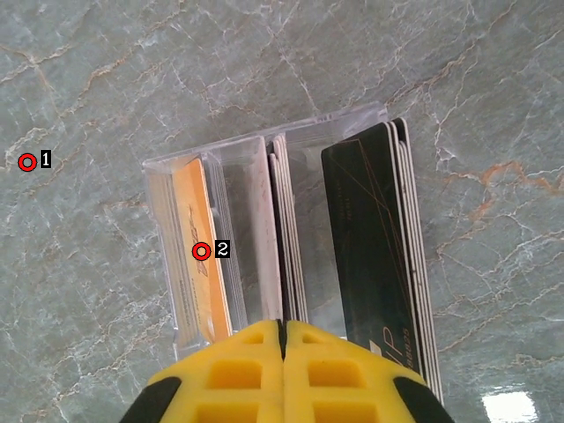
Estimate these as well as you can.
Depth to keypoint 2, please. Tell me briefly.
In this image, the depth of keypoint 2 is roughly 6.1 inches.

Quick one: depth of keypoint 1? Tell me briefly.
The range from the camera to keypoint 1 is 8.7 inches.

